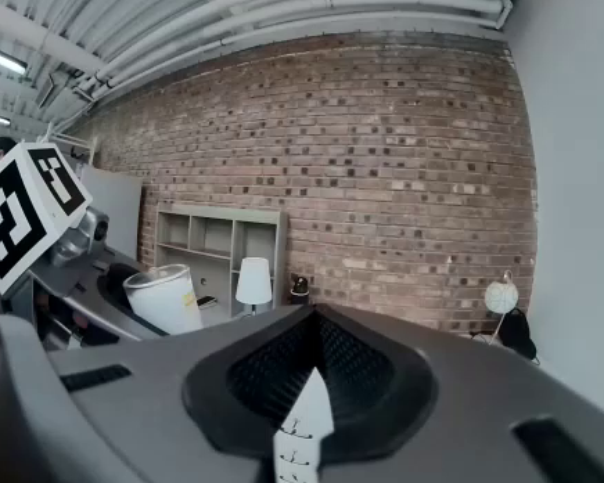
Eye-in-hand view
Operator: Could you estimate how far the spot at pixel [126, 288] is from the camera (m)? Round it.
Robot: The spot at pixel [126, 288] sits about 0.14 m away.
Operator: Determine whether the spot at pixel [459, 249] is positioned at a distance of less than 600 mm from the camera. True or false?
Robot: false
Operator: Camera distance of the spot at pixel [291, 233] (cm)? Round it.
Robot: Maybe 112 cm.
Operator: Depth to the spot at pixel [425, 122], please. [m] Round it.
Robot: Around 0.85 m.
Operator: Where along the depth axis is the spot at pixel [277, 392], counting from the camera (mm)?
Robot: Estimated at 84 mm.
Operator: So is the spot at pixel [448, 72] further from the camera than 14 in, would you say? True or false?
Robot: true
